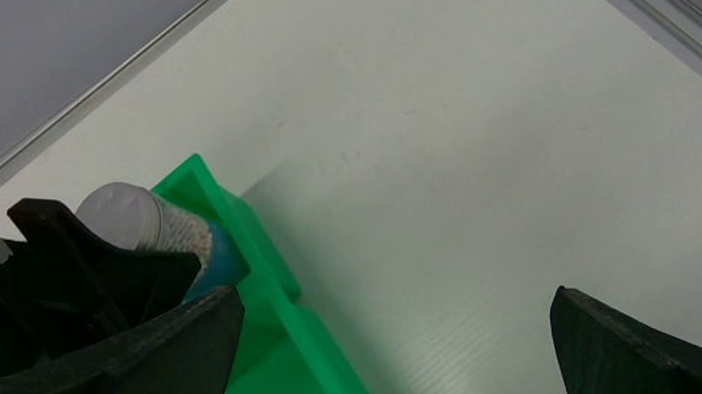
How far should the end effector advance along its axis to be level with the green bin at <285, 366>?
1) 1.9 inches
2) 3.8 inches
2
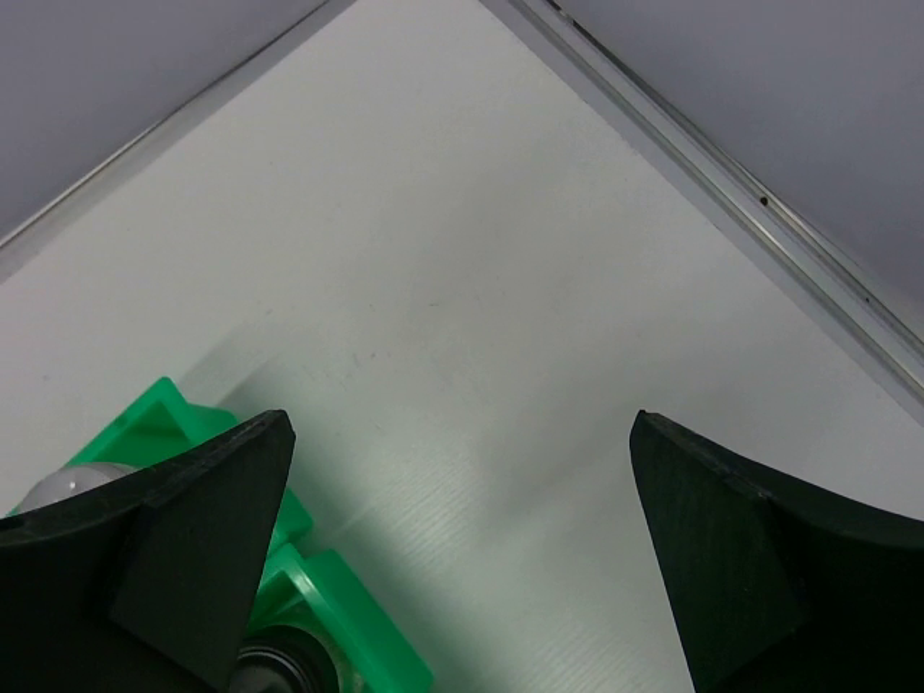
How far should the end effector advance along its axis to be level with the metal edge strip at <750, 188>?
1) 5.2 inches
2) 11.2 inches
2
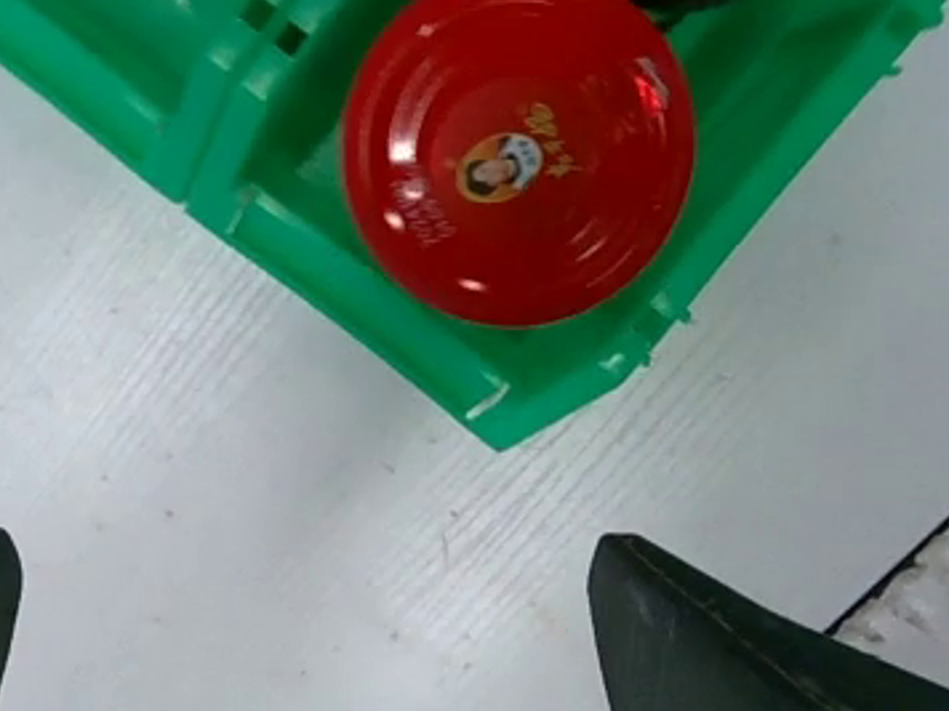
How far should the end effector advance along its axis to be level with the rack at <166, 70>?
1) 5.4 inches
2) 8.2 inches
2
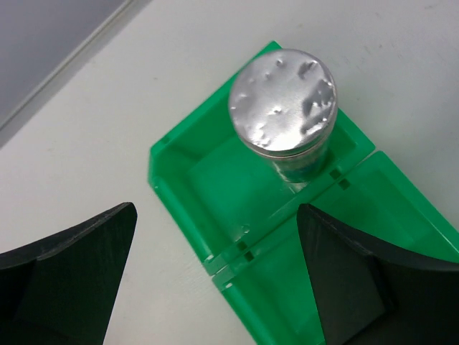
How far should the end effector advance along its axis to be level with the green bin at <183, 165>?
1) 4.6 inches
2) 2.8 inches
1
